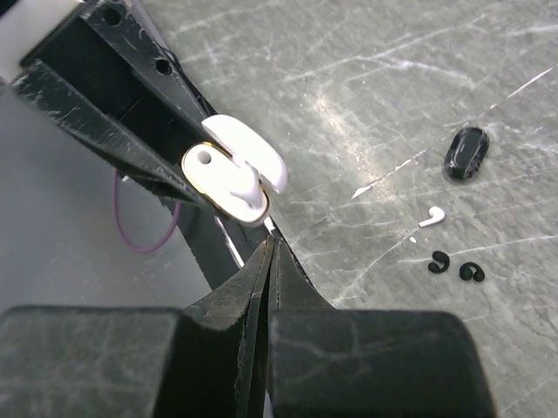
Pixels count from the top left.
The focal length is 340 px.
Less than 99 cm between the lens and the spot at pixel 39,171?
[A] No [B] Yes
B
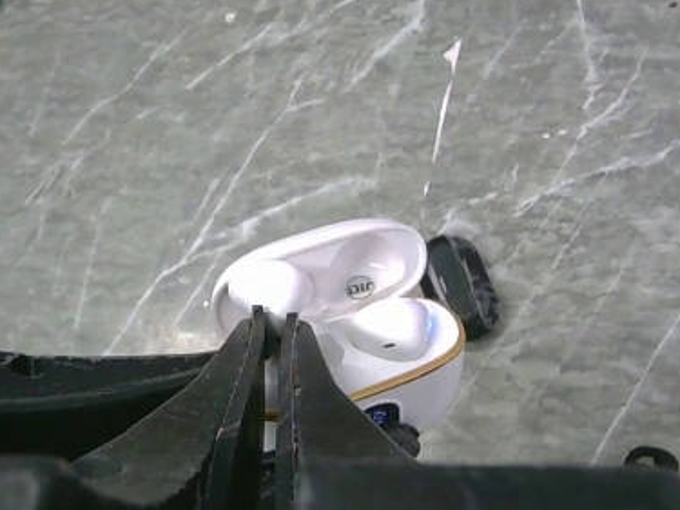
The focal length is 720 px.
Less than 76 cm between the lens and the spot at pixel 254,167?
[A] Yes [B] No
A
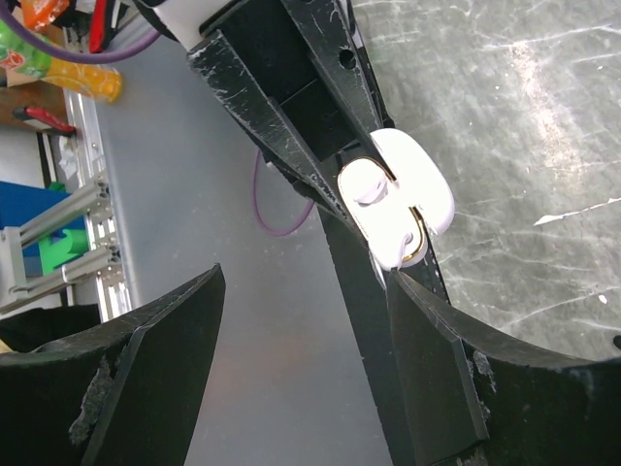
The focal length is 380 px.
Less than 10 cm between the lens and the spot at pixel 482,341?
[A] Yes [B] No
A
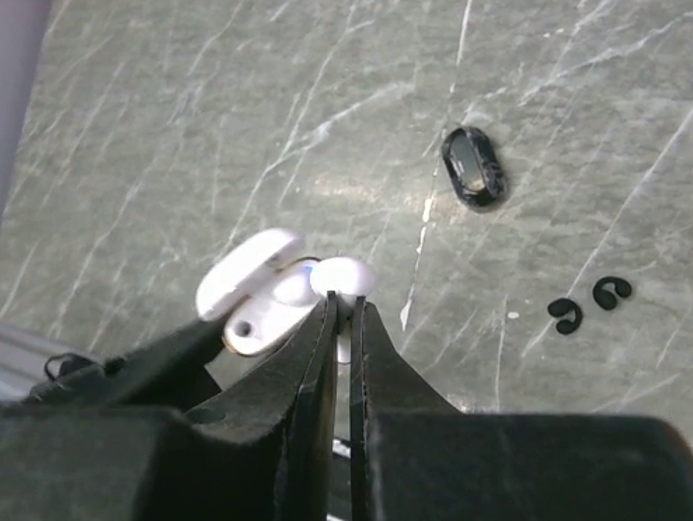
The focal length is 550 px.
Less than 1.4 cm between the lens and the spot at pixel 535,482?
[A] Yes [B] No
B
